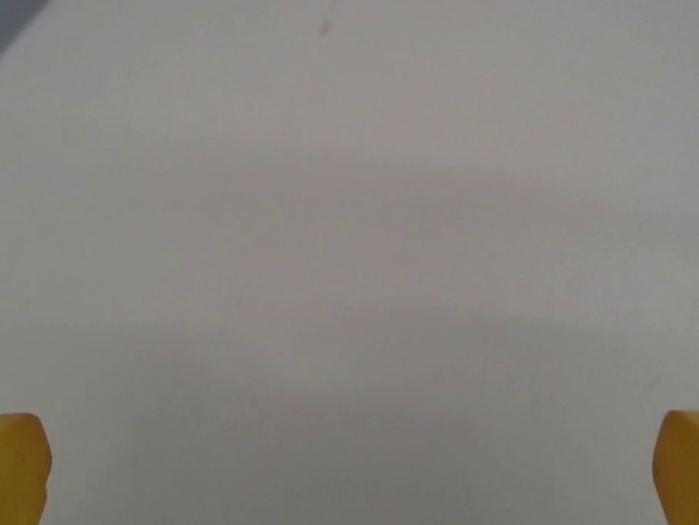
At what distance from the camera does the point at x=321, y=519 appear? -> 15.7 centimeters
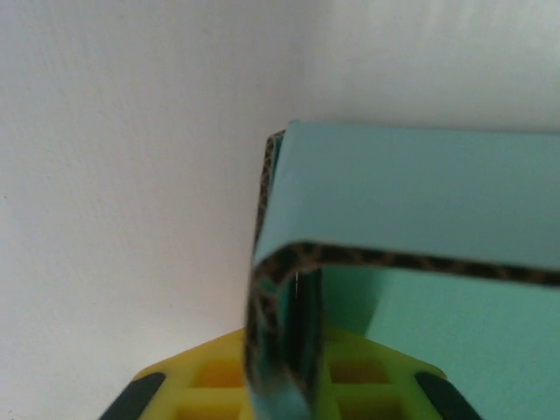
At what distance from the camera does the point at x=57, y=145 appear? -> 8.3 centimeters
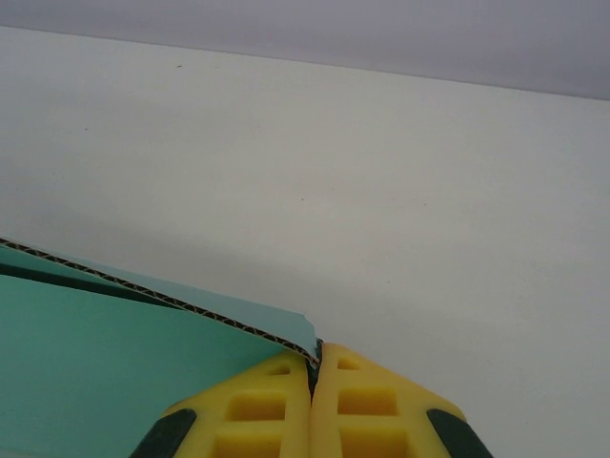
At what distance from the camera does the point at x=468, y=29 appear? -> 41.5 centimeters
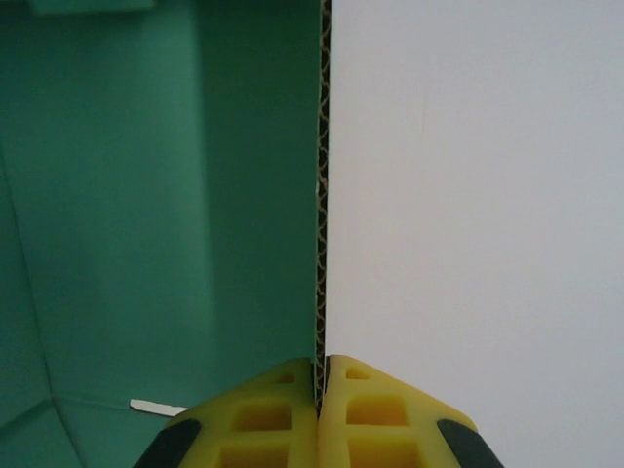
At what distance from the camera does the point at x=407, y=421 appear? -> 6.4 centimeters
